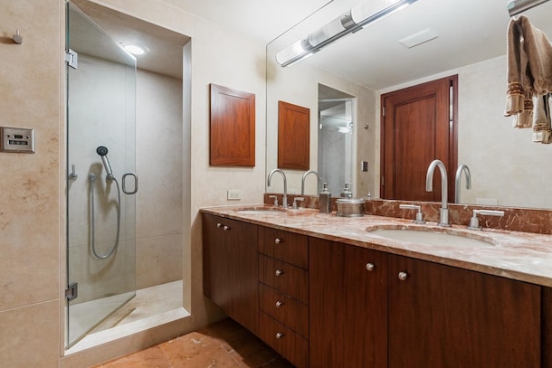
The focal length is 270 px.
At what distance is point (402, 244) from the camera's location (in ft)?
2.82

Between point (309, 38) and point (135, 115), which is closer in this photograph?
point (309, 38)

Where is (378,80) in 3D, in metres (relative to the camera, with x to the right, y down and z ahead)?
(0.62, -0.63, 1.61)

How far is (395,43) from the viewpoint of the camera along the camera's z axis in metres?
1.55

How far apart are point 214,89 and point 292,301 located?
1.53 metres

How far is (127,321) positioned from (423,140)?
2.26m

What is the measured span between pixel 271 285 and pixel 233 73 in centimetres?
159

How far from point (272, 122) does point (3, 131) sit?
165cm

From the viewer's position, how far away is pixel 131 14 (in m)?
1.63

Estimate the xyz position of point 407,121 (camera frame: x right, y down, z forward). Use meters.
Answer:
(0.74, -0.35, 1.49)

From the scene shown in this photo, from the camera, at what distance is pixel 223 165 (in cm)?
203

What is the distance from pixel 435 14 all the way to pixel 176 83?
230 cm

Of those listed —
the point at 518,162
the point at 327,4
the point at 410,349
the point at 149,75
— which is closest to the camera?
the point at 410,349

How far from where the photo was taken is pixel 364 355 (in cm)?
93

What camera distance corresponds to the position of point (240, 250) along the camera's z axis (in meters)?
1.54

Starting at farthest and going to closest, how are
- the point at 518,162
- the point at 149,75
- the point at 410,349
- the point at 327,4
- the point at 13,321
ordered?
the point at 149,75
the point at 327,4
the point at 13,321
the point at 518,162
the point at 410,349

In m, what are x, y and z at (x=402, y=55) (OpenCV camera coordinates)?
(0.73, -0.74, 1.52)

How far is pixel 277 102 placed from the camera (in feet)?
7.42

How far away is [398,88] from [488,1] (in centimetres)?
50

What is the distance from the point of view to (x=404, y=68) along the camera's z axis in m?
1.50

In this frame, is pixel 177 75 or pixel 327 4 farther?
pixel 177 75

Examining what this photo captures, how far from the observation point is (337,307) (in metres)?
1.02

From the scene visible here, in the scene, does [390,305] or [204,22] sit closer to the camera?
[390,305]
